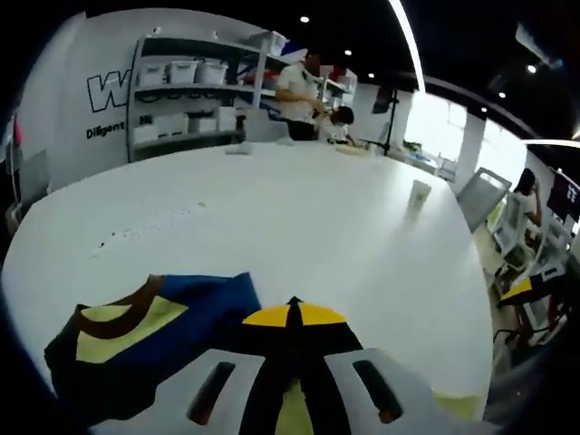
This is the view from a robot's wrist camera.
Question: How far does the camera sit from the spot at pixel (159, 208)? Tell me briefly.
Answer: It's roughly 12.9 inches from the lens.

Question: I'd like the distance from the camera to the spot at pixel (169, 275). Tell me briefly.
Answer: I'd say 7.4 inches.

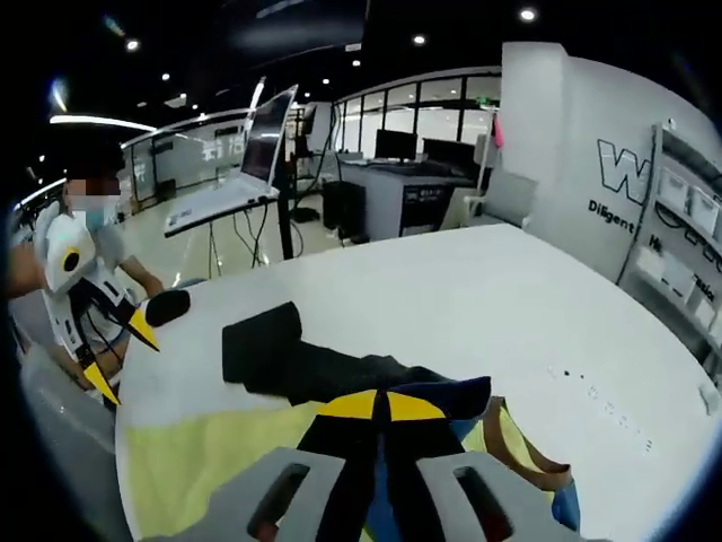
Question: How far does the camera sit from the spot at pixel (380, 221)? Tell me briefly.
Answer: It's roughly 88.4 inches from the lens.

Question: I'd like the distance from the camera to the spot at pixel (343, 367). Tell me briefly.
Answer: I'd say 10.1 inches.

